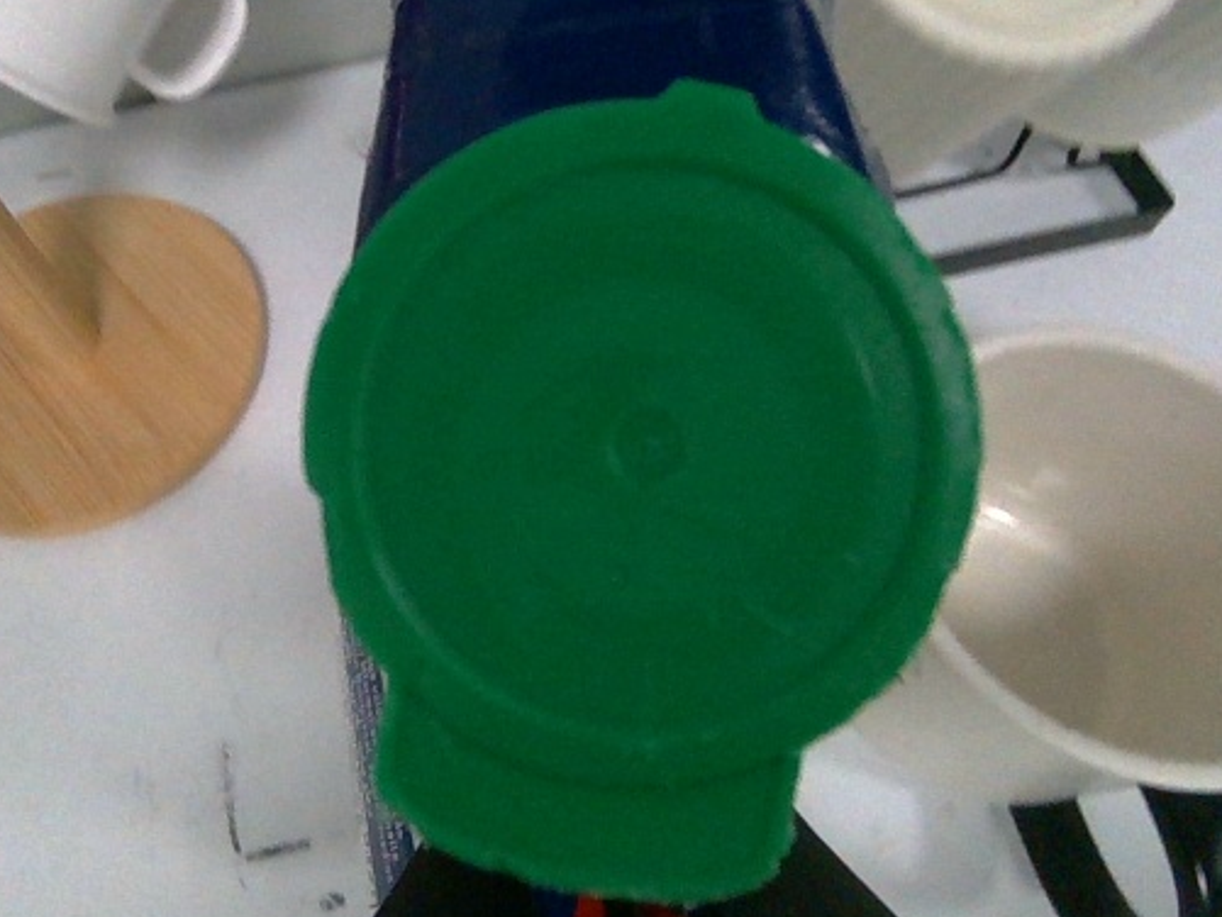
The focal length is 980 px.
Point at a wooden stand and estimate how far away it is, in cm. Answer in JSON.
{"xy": [74, 362], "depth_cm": 30.5}
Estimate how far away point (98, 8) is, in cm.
21.8
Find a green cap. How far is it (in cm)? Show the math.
Pixel: (645, 449)
Endpoints: (568, 107), (747, 889)
Size in the image = √((747 − 568)² + (889 − 107)²) = 802 px
Real size ≈ 4.5 cm
Depth = focal length × real size / size in the image = 980 × 4.5 / 802 = 5.5 cm
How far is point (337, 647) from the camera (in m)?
0.272
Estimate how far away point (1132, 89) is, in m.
0.245
